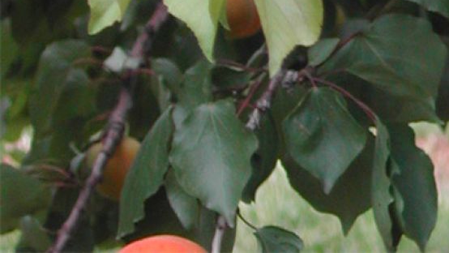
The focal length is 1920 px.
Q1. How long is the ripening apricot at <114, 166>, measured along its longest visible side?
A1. 4 cm

